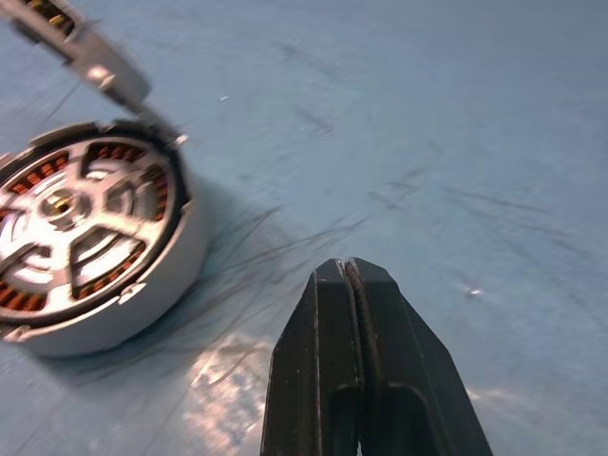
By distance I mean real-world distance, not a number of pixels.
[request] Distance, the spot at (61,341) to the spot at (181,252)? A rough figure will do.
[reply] ~5 centimetres
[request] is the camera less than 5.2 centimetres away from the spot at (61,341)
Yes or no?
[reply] no
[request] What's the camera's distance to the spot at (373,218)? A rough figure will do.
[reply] ~17 centimetres
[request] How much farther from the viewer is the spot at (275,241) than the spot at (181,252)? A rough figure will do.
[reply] ~4 centimetres
